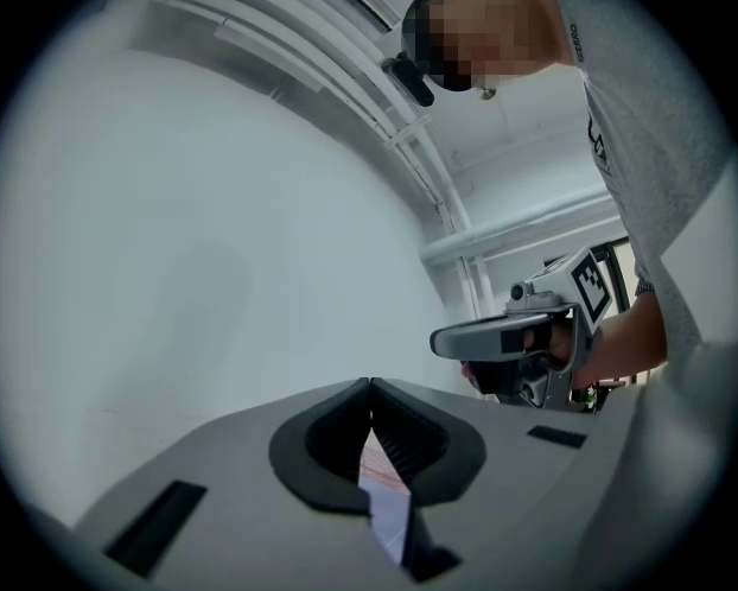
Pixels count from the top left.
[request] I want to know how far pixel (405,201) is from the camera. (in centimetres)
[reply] Approximately 178.7cm.
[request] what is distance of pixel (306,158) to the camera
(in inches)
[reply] Looks like 32.5in.
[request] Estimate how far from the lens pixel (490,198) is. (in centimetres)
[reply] About 165.1cm from the camera.
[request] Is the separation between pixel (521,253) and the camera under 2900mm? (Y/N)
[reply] Y
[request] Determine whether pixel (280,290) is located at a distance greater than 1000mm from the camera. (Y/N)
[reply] N
